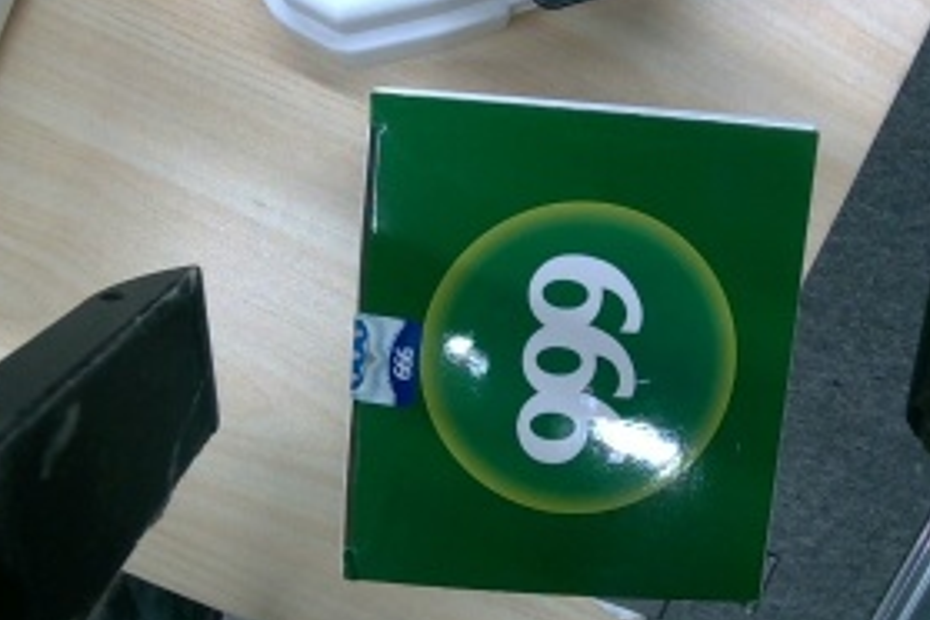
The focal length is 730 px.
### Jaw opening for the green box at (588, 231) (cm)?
It's about 7.3 centimeters across.

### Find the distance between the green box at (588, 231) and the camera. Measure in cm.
Depth: 12.0 centimeters.

